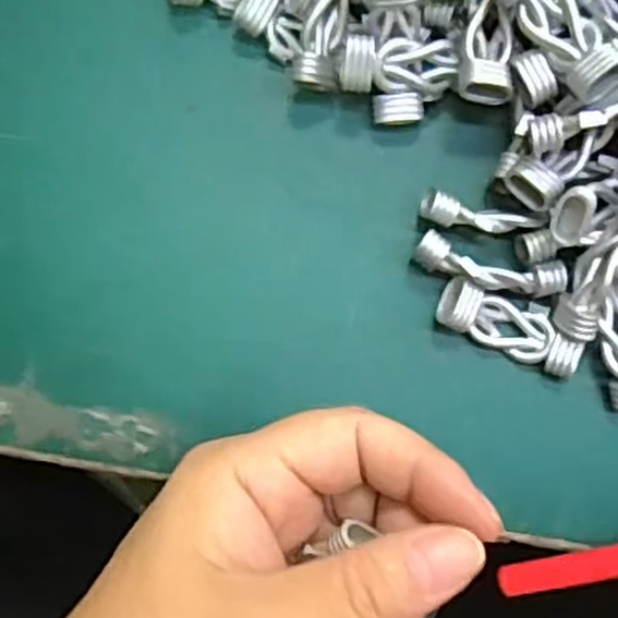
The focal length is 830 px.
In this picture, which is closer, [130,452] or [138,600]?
[138,600]

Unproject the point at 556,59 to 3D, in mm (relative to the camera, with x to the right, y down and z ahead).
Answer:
(70, -69, 236)

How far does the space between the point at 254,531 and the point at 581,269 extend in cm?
12.2

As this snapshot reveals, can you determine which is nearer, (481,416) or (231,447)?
(231,447)

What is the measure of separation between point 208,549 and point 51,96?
15.0 cm

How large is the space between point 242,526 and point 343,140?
126mm

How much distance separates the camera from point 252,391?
0.808 feet

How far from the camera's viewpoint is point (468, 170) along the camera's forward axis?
0.259 metres

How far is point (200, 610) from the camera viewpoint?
17.8 centimetres

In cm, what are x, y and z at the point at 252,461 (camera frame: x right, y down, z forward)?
(-1.4, 3.7, 19.9)

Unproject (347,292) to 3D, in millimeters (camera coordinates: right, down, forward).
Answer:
(12, -4, 254)

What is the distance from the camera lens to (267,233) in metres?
0.256

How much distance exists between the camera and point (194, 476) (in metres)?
0.200

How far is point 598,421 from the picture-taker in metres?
0.249

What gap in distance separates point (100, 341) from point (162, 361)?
20 mm

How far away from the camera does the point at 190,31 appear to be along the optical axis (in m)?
0.263

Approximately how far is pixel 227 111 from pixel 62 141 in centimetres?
5.0

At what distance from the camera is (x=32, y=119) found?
259mm

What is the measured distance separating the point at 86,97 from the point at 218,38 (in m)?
0.044

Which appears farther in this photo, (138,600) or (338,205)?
(338,205)

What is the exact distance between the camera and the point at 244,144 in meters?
0.259
